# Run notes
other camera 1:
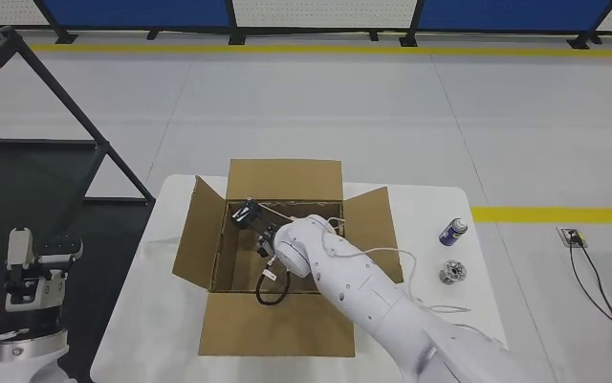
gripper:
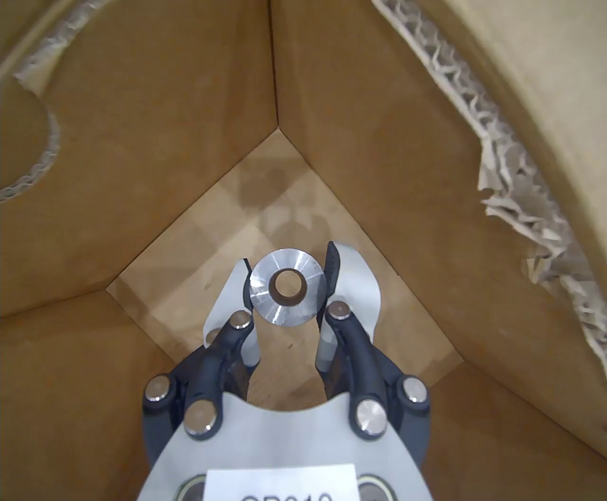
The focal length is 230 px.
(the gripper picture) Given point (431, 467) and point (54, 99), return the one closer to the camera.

point (54, 99)

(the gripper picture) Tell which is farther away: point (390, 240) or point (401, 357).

point (401, 357)

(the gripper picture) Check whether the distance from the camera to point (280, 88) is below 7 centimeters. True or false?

false

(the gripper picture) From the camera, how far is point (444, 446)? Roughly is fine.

roughly 17 centimeters

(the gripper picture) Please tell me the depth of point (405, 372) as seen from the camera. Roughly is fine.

roughly 22 centimeters

